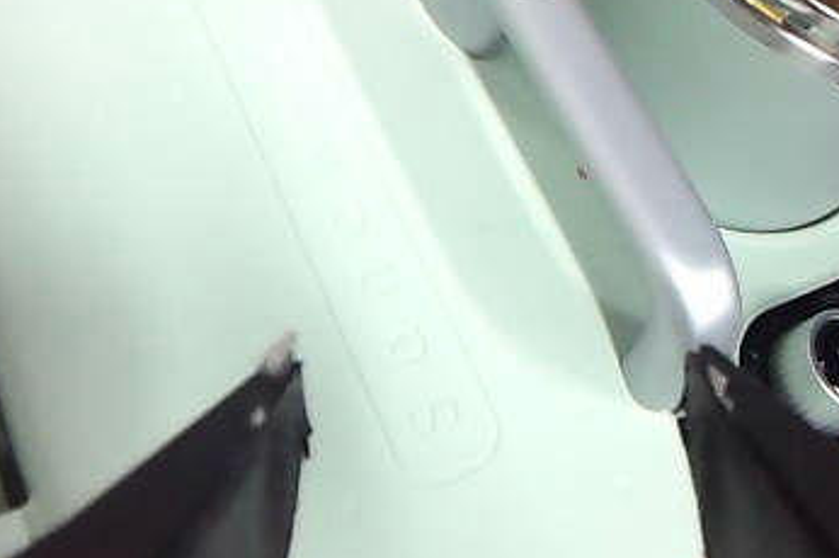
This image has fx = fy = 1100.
Does the ray from the fingers go within 3.4 centimeters of the steamer @ (721, 86)? (Y/N)
=> N
remaining end effector advance to the steamer @ (721, 86)?
=> roughly 18.2 centimeters
